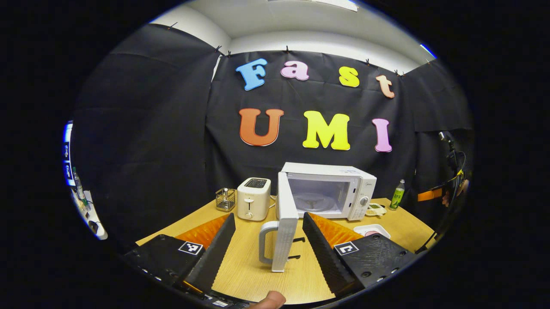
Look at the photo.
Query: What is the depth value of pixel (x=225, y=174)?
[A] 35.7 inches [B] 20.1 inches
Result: [A] 35.7 inches
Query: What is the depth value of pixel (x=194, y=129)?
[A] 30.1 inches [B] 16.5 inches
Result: [A] 30.1 inches
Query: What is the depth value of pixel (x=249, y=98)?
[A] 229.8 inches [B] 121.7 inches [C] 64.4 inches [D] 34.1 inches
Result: [D] 34.1 inches
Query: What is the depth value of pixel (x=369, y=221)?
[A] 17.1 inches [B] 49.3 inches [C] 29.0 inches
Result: [A] 17.1 inches
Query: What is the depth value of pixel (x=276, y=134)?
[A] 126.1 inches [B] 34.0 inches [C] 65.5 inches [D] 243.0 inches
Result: [B] 34.0 inches
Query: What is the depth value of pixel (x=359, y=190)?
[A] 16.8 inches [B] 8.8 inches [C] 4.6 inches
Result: [A] 16.8 inches
